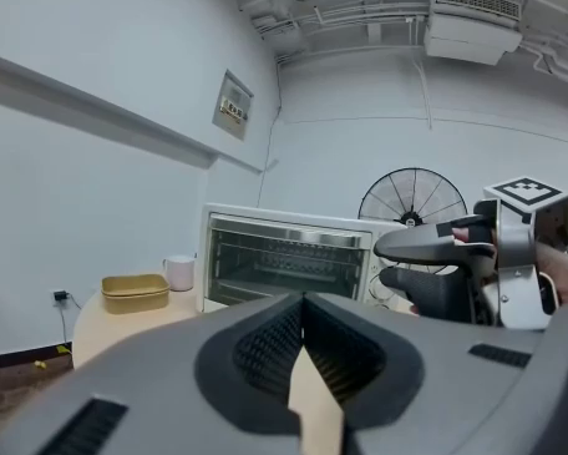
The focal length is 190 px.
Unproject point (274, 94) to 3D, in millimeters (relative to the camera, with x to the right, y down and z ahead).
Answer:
(-140, -1619, 1956)

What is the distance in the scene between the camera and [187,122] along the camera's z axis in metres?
1.109

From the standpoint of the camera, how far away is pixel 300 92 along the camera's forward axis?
190.2 centimetres

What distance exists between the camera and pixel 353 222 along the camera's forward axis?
1.064 feet

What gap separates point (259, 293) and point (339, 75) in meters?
2.391

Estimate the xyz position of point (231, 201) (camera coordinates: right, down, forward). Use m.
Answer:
(-0.498, -0.239, 1.727)

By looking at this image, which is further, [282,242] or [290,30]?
[290,30]

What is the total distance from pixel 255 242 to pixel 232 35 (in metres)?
1.958

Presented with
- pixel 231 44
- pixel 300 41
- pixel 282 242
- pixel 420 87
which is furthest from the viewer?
pixel 300 41

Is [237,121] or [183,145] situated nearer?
[183,145]

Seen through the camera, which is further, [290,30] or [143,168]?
[290,30]

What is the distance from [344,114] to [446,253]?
2075 millimetres

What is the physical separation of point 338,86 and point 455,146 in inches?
55.71

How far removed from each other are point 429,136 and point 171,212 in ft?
7.728

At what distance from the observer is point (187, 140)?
46.74 inches

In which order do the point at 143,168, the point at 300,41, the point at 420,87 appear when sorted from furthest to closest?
1. the point at 300,41
2. the point at 420,87
3. the point at 143,168

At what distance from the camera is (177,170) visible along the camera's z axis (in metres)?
1.255

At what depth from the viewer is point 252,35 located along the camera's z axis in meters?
1.369

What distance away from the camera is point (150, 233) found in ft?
3.746

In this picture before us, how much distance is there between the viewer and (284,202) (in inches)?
77.72

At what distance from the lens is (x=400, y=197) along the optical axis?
115.7 cm

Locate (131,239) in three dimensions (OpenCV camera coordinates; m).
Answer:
(-0.957, 0.101, 1.025)

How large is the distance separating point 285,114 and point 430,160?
166.5cm
